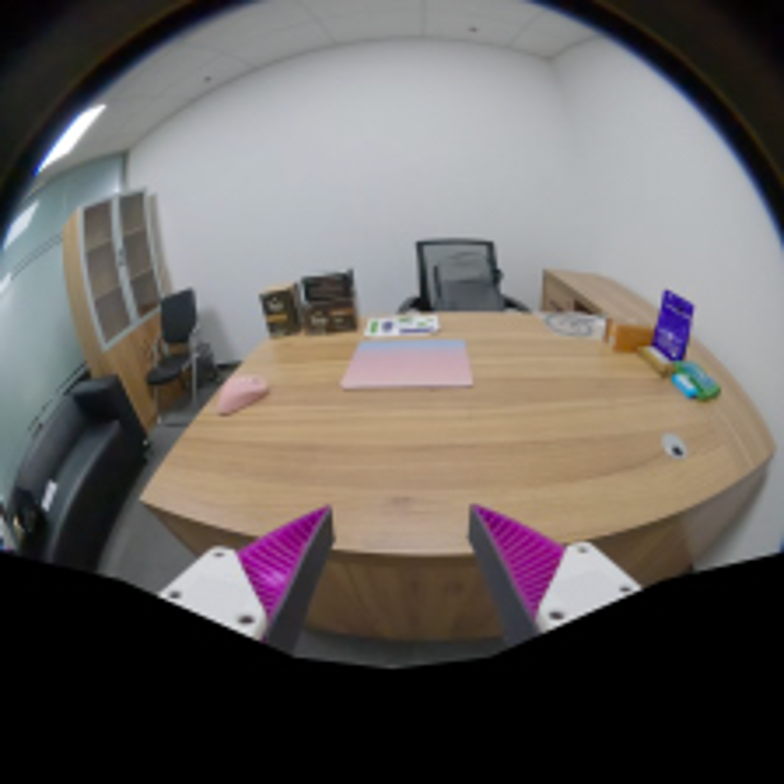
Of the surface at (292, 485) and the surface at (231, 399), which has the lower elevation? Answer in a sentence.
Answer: Of the surface at (292, 485) and the surface at (231, 399), the surface at (292, 485) is lower.
